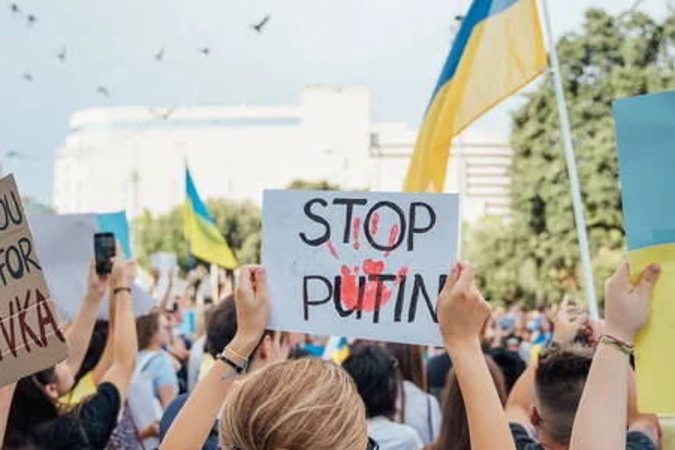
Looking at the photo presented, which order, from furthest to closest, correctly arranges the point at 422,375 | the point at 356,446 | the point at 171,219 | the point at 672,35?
the point at 171,219
the point at 672,35
the point at 422,375
the point at 356,446

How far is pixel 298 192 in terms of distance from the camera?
8.25 feet

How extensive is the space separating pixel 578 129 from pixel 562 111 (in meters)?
21.7

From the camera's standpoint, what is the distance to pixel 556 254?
26.4 m

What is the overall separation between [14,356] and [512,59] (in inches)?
160

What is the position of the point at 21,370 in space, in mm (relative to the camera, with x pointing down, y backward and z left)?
(409, -2362, 890)

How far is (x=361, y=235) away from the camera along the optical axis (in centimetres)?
252

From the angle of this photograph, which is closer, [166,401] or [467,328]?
[467,328]

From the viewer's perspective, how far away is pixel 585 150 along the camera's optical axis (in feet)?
83.5

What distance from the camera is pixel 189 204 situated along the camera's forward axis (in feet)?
36.2

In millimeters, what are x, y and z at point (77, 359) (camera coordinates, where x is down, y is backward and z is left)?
(595, -3704, 1150)

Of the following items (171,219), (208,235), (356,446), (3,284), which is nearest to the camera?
(356,446)

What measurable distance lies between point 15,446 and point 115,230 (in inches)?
141

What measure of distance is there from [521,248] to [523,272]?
0.78 metres

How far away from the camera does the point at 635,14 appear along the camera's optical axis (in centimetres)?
2555

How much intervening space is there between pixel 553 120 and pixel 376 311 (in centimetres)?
2504

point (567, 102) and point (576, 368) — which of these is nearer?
point (576, 368)

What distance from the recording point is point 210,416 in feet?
6.92

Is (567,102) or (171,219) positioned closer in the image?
(567,102)

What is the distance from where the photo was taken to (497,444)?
1.89 m

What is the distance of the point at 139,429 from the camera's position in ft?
15.1

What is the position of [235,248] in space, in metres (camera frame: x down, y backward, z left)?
(1.51, -53.19, 6.42)

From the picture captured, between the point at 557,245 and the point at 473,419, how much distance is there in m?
25.5
